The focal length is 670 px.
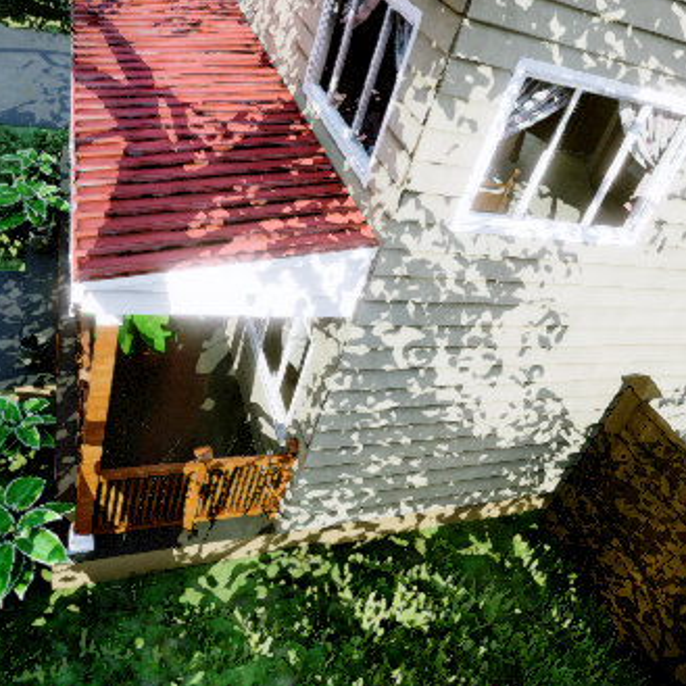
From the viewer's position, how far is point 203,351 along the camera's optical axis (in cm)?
884

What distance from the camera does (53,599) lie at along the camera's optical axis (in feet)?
21.5

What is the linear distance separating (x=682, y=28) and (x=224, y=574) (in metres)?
6.37

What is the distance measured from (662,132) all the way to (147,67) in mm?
5207

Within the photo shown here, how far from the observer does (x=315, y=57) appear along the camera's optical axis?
6273 mm

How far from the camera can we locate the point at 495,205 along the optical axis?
21.6 feet

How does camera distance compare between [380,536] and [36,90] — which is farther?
[36,90]

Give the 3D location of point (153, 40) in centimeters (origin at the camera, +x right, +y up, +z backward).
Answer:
(-217, 354, -769)

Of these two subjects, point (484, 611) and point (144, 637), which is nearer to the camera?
point (144, 637)

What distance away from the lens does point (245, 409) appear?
27.1ft

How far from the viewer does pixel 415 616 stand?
7042mm

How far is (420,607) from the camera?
24.1 ft

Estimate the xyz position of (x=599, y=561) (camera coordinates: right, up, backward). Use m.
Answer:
(3.00, -2.50, -7.76)

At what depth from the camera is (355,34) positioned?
735 centimetres

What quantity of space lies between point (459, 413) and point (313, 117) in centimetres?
325

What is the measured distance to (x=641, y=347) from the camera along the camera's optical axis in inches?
275

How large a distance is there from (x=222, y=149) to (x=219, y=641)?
14.6 ft

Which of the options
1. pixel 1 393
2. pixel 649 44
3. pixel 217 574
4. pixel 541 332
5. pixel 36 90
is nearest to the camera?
pixel 649 44

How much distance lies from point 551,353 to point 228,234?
3.46 m

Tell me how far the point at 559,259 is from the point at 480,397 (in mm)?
1697

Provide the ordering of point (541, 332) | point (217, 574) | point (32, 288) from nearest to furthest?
point (541, 332)
point (217, 574)
point (32, 288)

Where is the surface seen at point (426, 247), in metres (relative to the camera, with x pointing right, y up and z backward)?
(0.67, 0.76, -5.09)

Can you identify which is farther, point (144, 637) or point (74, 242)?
point (144, 637)
